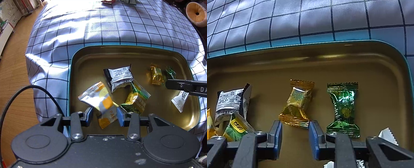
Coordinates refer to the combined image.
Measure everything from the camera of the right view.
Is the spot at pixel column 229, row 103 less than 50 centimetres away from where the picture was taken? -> yes
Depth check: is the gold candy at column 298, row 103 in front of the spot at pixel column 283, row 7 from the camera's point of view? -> yes
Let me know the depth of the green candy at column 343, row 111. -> 18.1 centimetres
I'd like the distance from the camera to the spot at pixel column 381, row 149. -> 8.0 centimetres
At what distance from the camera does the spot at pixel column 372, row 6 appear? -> 19.1 centimetres
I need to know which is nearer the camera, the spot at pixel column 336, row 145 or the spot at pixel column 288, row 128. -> the spot at pixel column 336, row 145
